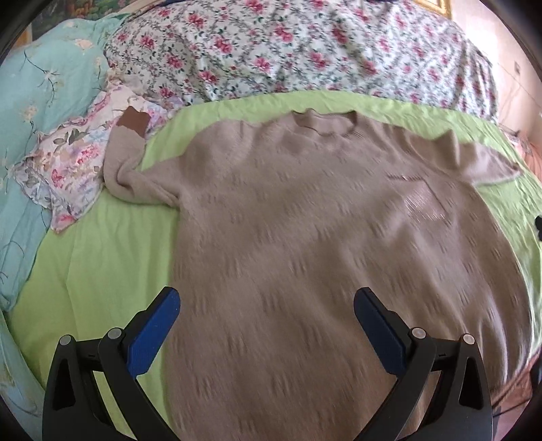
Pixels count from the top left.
Question: How far would I have to move to get from the surface at (270, 317) to the surface at (432, 162) in a straight line, in metres? Use a full sentence.
Answer: The estimated distance from the surface at (432, 162) to the surface at (270, 317) is 0.403 meters.

Question: From this vantage point, how far off is the surface at (256, 252), in metres? Use a full sentence.
Answer: The distance between the lens and the surface at (256, 252) is 0.211 meters.

Question: Of the surface at (134, 268) and the surface at (432, 162), which one is farther from the camera? Use a full sentence.
Answer: When the surface at (432, 162) and the surface at (134, 268) are compared by camera distance, the farther is the surface at (432, 162).

Question: If you measured straight from the surface at (256, 252) to the surface at (95, 259) with a ruler, what would you get, in metres? Use a full sentence.
Answer: The vector from the surface at (256, 252) to the surface at (95, 259) has a length of 0.260 meters.

Question: Determine the distance from the surface at (434, 230) to the surface at (134, 268). Measure in metres. Use a full sentence.
Answer: The surface at (434, 230) and the surface at (134, 268) sit about 0.392 meters from each other.

Question: Please identify which of the surface at (358, 368) and the surface at (270, 317) is nearest the camera. Use a full sentence.
Answer: The surface at (358, 368) and the surface at (270, 317) differ in depth, and the closer of them is the surface at (358, 368).

